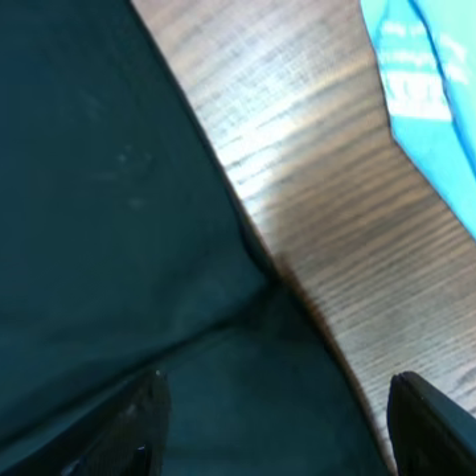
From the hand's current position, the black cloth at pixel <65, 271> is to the left.
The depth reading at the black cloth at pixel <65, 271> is 0.226m.
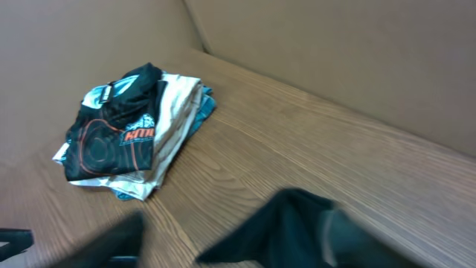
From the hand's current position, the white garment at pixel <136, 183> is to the left.
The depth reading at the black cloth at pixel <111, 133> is 0.429m.
